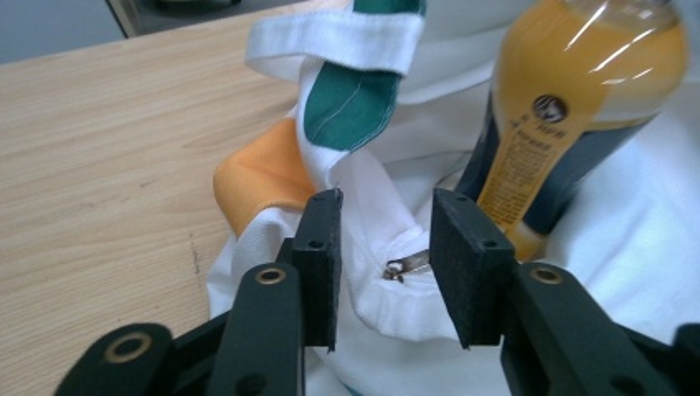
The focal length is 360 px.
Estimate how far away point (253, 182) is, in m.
0.164
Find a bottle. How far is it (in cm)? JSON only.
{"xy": [591, 63], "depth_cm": 11.0}
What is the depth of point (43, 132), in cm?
27.5
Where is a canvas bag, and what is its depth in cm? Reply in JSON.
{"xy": [387, 65], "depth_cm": 14.4}
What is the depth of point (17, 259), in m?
0.210
